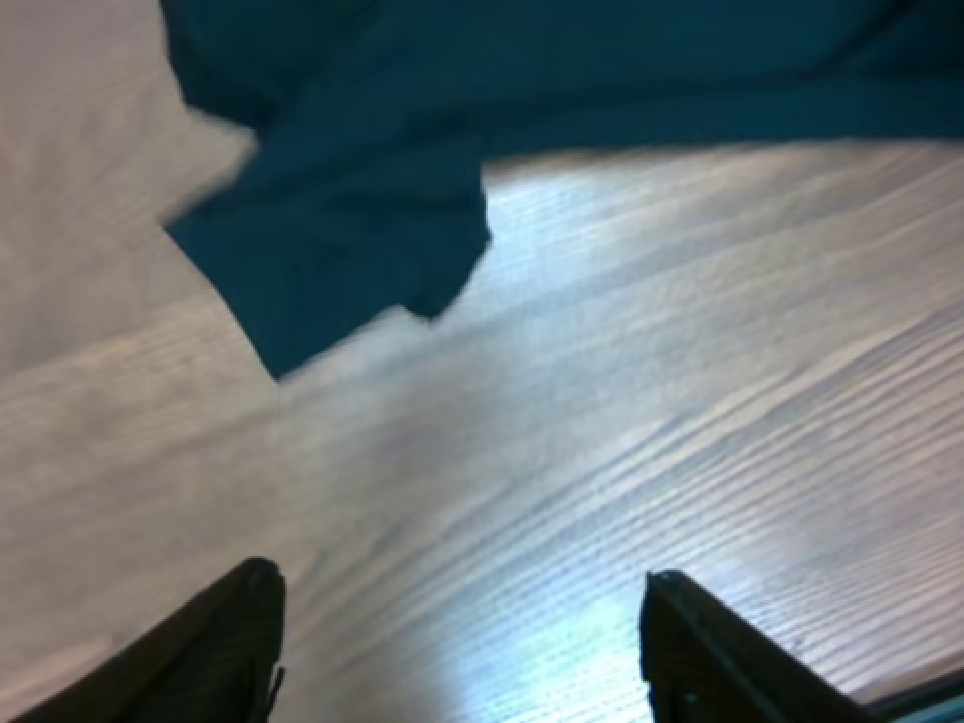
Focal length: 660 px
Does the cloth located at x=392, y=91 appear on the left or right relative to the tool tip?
left

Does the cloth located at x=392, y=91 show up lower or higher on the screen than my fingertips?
higher

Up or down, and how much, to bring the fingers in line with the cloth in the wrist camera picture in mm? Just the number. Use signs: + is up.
48

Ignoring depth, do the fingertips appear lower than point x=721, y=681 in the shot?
no

